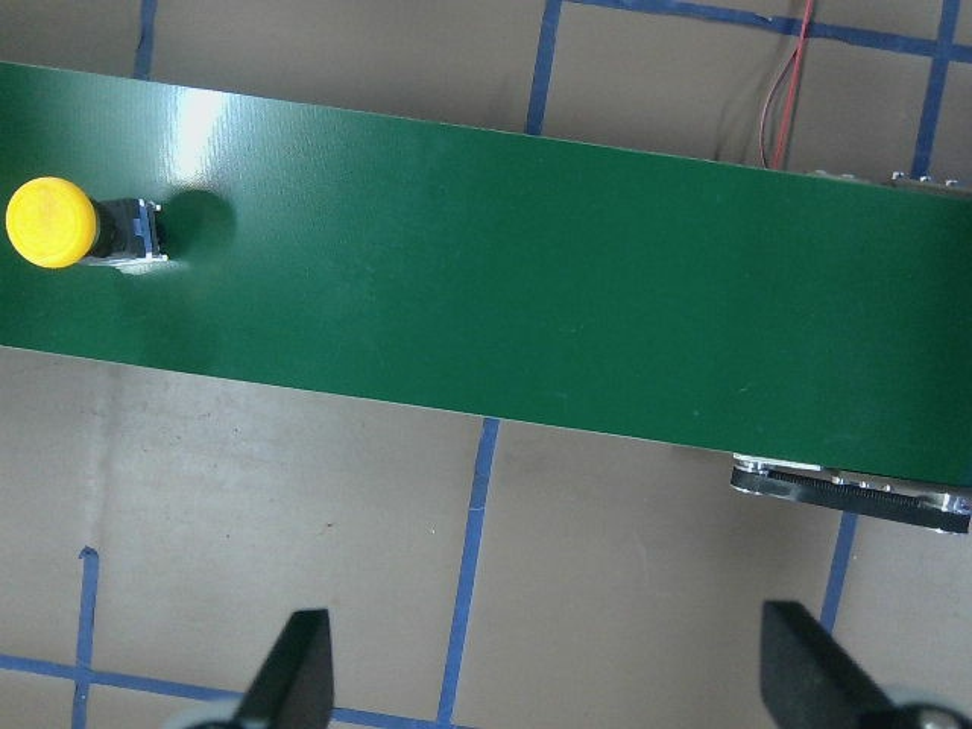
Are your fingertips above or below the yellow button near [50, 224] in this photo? below
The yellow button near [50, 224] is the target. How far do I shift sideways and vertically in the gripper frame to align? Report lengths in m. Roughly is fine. 0.20 to the left / 0.10 up
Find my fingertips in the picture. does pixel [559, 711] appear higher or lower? lower
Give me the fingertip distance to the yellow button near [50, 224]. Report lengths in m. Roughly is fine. 0.28
